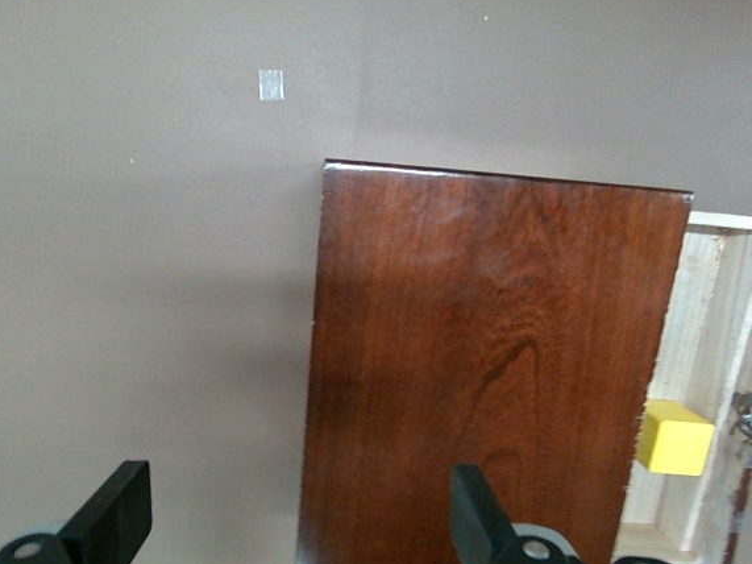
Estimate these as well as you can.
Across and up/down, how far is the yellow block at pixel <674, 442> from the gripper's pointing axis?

Right by 12.0 inches / down by 3.9 inches.

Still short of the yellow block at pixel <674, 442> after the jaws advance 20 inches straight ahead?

No.

